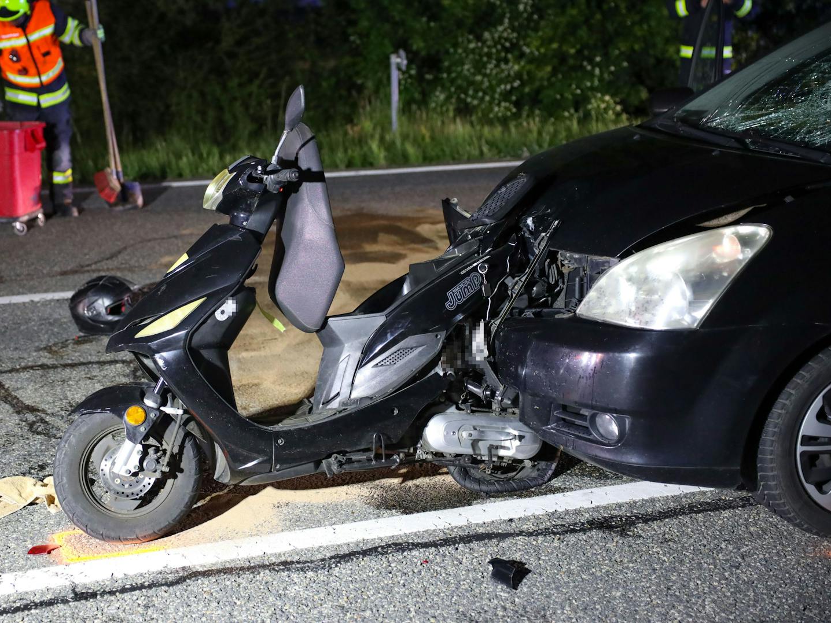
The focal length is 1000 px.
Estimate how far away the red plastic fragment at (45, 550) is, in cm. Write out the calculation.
Endpoints: (28, 550), (59, 547)
True size ≈ 11.0 cm
Apparent size = √((59 − 28)² + (550 − 547)²) = 31 px
Distance from the camera = focal length × true size ÷ apparent size = 1000 × 11.0 ÷ 31 = 354.8 cm
